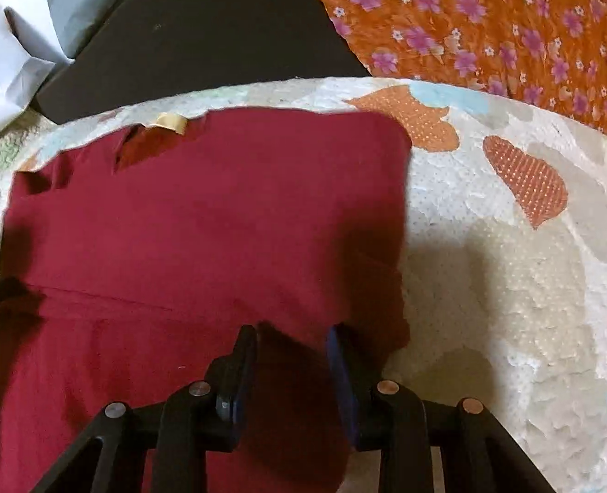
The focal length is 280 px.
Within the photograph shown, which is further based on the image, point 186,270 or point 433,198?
point 433,198

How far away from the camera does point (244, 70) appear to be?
0.982ft

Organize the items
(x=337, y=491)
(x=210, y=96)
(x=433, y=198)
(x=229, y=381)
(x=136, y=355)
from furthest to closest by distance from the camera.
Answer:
(x=210, y=96), (x=433, y=198), (x=136, y=355), (x=337, y=491), (x=229, y=381)

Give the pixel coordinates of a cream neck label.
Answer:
(169, 121)

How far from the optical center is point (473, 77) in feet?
0.827

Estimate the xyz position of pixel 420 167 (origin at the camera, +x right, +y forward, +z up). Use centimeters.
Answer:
(9.1, 20.2, 6.2)

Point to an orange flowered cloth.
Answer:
(491, 4)

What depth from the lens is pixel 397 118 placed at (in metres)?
0.236

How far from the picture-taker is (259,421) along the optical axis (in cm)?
11.1

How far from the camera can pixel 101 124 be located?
31.4 centimetres

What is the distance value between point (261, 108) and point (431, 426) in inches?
10.05

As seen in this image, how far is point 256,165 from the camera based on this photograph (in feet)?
0.634

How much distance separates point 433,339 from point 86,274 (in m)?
0.228

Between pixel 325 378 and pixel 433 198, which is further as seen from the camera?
pixel 433 198

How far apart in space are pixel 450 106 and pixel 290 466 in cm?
32.5

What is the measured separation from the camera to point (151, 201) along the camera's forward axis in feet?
0.601

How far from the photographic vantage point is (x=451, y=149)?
210 millimetres

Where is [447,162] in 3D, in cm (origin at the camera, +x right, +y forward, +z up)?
(11.6, 20.2, 6.8)

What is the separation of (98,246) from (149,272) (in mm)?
60
